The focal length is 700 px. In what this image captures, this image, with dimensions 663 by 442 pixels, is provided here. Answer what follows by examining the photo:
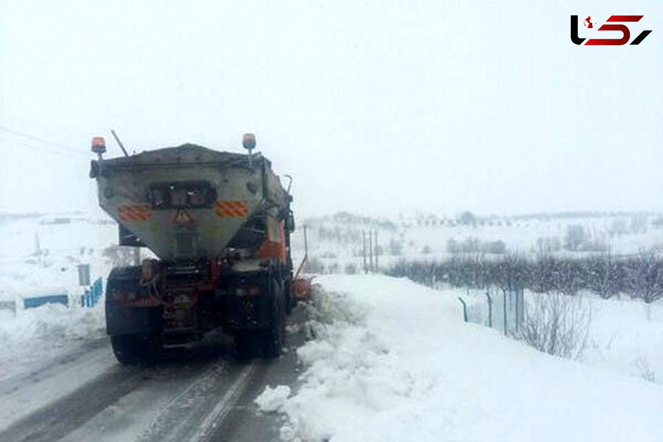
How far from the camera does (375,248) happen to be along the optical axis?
68.8 meters

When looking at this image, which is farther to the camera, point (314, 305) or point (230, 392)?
point (314, 305)

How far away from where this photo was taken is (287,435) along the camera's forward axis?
21.1 feet

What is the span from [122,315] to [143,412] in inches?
115

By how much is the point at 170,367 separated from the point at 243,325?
1318mm

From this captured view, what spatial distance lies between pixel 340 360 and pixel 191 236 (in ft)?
10.2

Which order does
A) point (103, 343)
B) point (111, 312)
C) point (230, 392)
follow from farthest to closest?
point (103, 343)
point (111, 312)
point (230, 392)

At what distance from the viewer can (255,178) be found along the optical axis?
1051 cm

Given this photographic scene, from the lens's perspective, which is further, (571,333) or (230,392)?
(571,333)

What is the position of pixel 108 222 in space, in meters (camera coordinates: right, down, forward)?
(-4.31, 0.04, 13.56)

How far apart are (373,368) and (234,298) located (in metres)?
2.70

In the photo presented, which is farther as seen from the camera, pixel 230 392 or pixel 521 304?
pixel 521 304

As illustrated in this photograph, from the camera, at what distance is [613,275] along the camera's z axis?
44.2m

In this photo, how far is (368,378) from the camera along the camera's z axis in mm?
7688

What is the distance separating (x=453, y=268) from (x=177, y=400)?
146ft

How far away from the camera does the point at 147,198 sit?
10477mm

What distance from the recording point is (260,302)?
10281mm

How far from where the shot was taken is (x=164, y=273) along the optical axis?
1040 cm

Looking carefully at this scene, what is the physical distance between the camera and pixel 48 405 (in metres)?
8.00

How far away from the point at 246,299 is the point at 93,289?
1299 cm

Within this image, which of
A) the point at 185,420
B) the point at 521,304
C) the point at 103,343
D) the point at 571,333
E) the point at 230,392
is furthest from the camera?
the point at 521,304

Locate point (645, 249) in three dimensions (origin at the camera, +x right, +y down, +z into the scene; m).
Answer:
(26.65, 2.41, 59.50)

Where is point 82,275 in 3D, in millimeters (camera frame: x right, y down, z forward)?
(-11197, 2473, 31547)
